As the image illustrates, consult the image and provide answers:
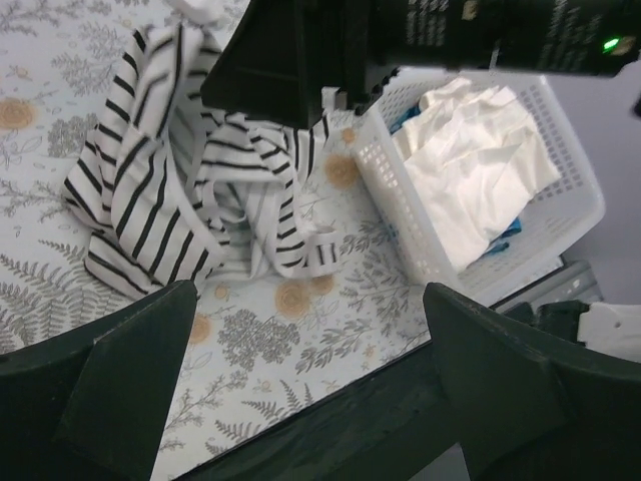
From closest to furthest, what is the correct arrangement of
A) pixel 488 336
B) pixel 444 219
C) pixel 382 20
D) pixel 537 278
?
pixel 488 336, pixel 382 20, pixel 444 219, pixel 537 278

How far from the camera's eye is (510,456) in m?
0.09

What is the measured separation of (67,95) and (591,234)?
77.7 cm

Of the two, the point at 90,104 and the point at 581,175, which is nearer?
the point at 90,104

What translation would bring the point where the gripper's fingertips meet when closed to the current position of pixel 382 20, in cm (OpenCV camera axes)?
(3.2, -11.6, 2.2)

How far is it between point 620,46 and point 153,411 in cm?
21.0

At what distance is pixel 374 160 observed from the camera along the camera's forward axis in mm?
444

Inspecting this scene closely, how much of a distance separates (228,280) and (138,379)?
29.3 cm

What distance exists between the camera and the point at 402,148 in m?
0.48

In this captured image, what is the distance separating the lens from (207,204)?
1.140 feet

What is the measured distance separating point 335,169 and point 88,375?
43.2 centimetres

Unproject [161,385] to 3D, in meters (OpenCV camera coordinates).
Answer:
(-0.045, 0.042, 0.117)

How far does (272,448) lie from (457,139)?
0.42 meters

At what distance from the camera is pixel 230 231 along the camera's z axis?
39.8 cm

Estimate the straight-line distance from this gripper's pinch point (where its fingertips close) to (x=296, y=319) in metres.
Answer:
0.28

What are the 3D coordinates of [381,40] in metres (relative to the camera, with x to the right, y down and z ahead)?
(0.031, -0.091, 0.175)

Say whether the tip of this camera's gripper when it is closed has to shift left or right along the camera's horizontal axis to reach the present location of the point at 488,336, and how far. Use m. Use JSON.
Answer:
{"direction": "right", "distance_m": 0.045}

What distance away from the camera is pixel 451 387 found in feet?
0.40

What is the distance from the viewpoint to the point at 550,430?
0.07 m

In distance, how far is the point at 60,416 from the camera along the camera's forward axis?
7.1 cm

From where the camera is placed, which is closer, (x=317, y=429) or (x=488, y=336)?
(x=488, y=336)

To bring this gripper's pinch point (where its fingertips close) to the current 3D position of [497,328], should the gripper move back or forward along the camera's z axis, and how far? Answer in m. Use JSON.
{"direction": "back", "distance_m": 0.053}

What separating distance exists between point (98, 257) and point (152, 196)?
0.245 ft

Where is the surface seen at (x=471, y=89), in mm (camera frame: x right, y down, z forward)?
(214, -208, 527)

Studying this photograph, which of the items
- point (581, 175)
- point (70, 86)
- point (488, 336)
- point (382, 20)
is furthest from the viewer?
point (581, 175)

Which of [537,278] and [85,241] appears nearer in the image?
[85,241]

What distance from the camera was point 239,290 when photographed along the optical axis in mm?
400
